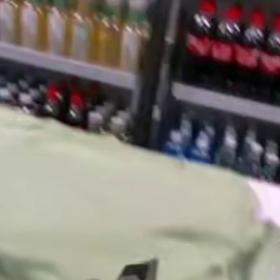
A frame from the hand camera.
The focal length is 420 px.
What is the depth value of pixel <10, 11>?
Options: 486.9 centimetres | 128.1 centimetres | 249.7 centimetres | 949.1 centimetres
128.1 centimetres
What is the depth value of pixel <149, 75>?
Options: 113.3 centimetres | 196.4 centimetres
113.3 centimetres
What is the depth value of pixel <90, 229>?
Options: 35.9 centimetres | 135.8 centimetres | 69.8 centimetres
35.9 centimetres
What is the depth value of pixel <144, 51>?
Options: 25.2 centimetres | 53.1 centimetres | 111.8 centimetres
111.8 centimetres
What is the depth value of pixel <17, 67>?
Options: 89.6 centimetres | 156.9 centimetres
156.9 centimetres
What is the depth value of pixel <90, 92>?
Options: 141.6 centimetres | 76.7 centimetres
141.6 centimetres
